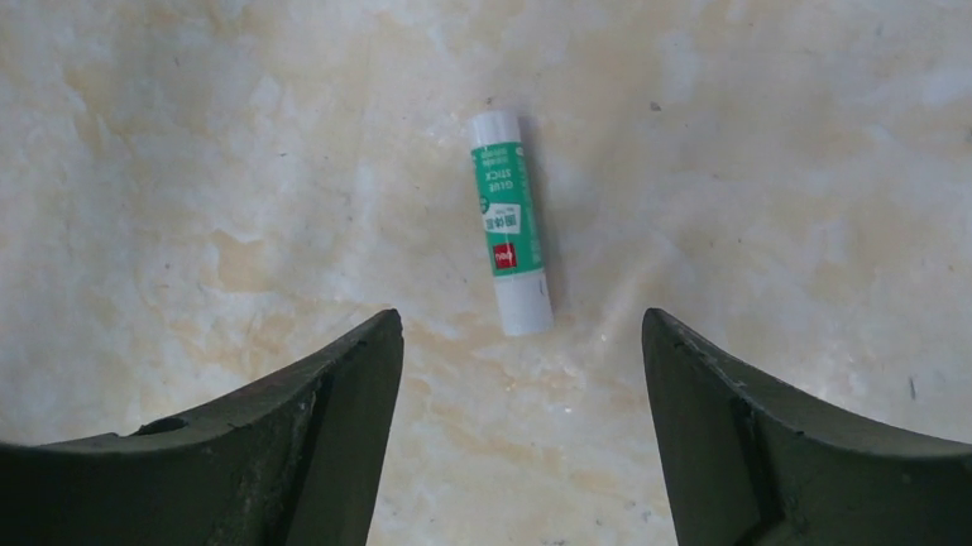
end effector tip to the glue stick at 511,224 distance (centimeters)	5.6
